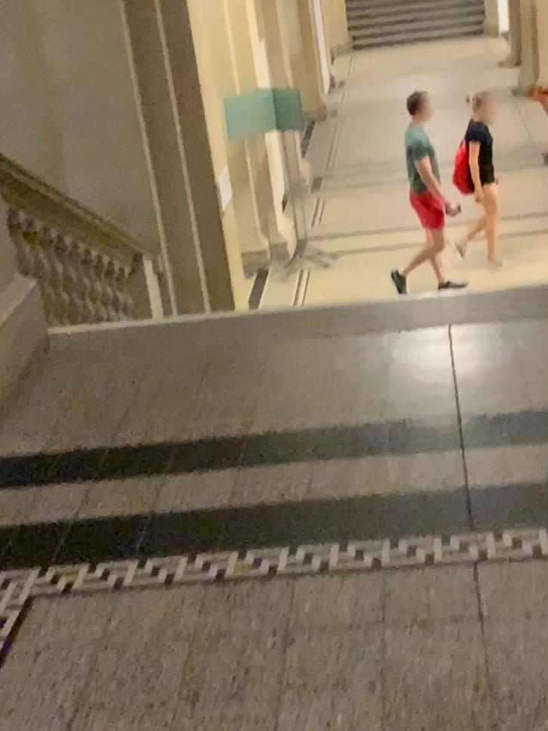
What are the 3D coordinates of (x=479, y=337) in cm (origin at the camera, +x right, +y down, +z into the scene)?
(66, -9, 386)

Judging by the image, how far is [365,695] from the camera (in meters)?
2.34

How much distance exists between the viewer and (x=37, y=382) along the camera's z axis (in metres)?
3.99

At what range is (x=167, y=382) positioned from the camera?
12.7 feet

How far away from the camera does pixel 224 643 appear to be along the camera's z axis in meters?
2.56

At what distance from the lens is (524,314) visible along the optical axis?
397 centimetres

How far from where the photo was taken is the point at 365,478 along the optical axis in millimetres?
3171

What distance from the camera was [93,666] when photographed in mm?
2551

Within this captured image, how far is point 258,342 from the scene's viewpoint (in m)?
4.07

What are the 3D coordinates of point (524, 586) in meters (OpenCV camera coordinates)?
(0.53, 0.47, 2.57)

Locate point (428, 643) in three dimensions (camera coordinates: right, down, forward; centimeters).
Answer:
(31, 56, 245)

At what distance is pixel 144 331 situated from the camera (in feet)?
14.2
